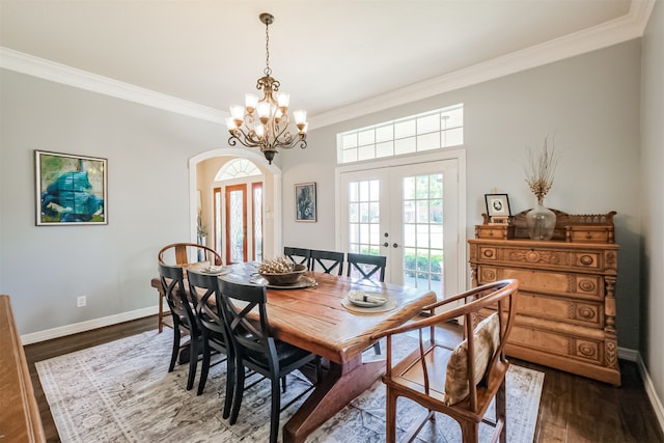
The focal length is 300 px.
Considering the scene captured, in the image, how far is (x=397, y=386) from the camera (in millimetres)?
1396

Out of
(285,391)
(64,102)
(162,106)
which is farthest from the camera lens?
(162,106)

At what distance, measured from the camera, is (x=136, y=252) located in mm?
3727

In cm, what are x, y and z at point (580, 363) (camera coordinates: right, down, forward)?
(190, 109, 229)

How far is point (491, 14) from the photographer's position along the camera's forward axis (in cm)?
235

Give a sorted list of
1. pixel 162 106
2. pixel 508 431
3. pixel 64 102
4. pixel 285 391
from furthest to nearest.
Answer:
pixel 162 106 > pixel 64 102 > pixel 285 391 > pixel 508 431

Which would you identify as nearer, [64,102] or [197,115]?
[64,102]

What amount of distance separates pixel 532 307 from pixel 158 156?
448 centimetres

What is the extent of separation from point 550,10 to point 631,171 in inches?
58.0

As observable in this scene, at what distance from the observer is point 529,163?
294 centimetres

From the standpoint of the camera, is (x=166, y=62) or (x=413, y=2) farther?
(x=166, y=62)

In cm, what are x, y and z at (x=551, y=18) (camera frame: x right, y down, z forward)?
(177, -164, 242)

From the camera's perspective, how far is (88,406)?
2.04 meters

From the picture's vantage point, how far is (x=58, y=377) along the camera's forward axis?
7.86 feet

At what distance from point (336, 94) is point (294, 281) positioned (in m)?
2.65

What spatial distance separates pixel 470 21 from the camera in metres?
2.44

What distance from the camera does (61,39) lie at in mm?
2680

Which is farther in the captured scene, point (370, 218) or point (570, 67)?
point (370, 218)

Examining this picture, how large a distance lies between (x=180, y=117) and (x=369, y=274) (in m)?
3.38

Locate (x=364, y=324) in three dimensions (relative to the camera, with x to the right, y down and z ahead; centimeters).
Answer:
(17, 54, 158)

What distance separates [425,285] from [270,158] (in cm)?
238

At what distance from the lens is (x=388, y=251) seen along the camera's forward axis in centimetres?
396

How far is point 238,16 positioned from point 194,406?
2891 mm
